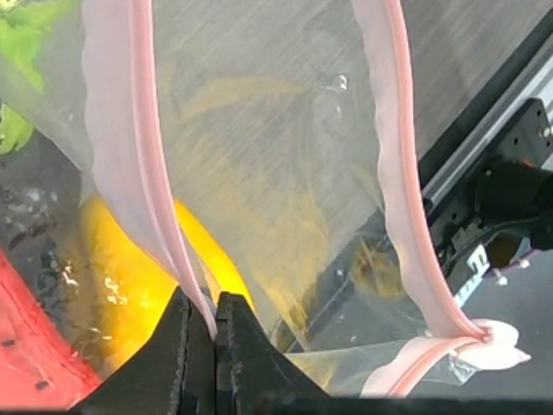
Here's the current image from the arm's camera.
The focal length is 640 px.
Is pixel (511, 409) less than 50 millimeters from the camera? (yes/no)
Yes
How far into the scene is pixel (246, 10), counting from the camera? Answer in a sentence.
From where the picture was taken, pixel (246, 10) is about 410 millimeters away.
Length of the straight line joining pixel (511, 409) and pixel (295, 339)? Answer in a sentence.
The estimated distance from pixel (295, 339) to pixel (511, 409) is 482 millimeters.
